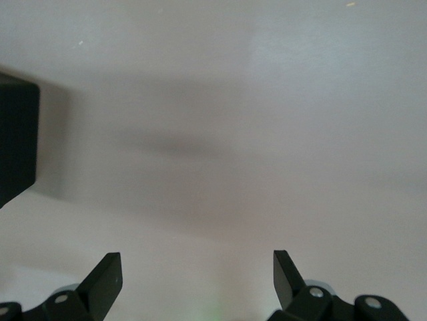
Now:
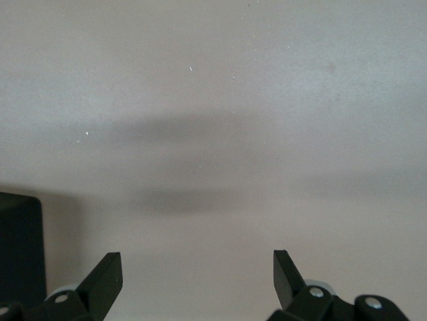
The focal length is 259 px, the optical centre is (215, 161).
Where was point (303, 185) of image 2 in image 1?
[224, 107]
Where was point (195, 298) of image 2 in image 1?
[143, 176]
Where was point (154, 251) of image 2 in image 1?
[119, 137]
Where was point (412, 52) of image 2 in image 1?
[305, 29]
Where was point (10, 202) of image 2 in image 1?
[20, 81]
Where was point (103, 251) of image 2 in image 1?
[83, 132]
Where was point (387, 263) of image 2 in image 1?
[270, 169]
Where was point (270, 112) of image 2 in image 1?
[210, 51]
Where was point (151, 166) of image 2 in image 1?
[125, 74]
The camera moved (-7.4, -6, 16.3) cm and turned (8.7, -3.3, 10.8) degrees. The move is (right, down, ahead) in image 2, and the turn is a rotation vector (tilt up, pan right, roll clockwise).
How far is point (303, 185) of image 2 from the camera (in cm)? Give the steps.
Same point in image 1: (224, 107)
Lens distortion: small
Corrected for the turn = (224, 107) rotated by (-8.7, 3.3, -10.8) degrees = (232, 145)
Shift in x = 232 - 303 = -71 px
Pixels from centre = 232 - 215 = 17 px
Depth = (focal length * move right - pixels from centre * move ahead) / shift = (259 * (-7.4) - 17 * 16.3) / (-71) = (-1916.6 - 277.1) / (-71) = -2193.7 / (-71) = 30.9 cm
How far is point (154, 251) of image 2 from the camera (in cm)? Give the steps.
Same point in image 1: (119, 137)
Lens distortion: small
Corrected for the turn = (119, 137) rotated by (-8.7, 3.3, -10.8) degrees = (136, 193)
Shift in y = 193 - 251 = -58 px
Pixels from centre = 193 - 161 = 32 px
Depth = (focal length * move down - pixels from centre * move ahead) / shift = (259 * (-6) - 32 * 16.3) / (-58) = (-1554 - 521.6) / (-58) = -2075.6 / (-58) = 35.8 cm
